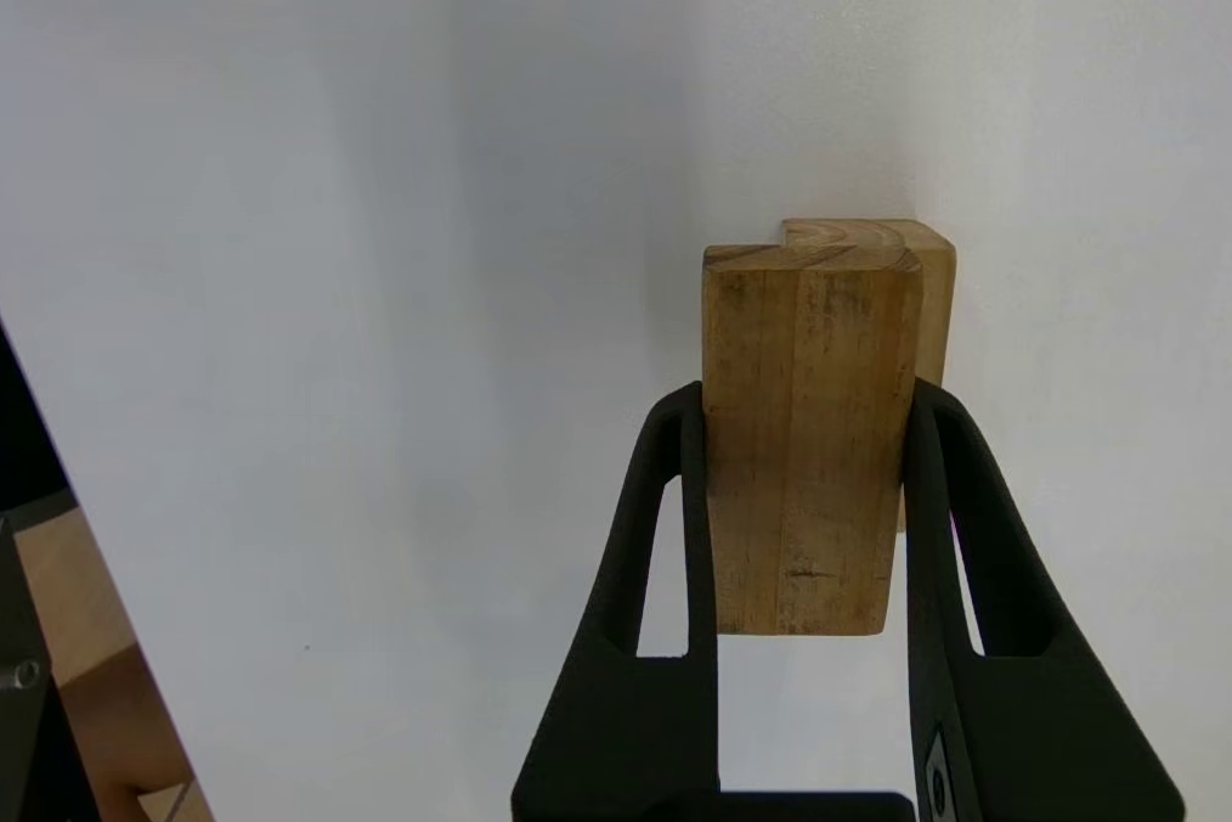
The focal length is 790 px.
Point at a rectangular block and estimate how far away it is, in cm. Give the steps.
Location: (809, 305)
Opposite edges: (706, 440), (902, 440)
Span in the image = 902 - 706 = 196 px
True span ~ 3.3 cm
Depth = focal length * true span / span in the image = 790 * 3.3 / 196 = 13.3 cm
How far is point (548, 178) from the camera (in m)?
0.161
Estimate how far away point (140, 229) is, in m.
0.159
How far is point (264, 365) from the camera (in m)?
0.171
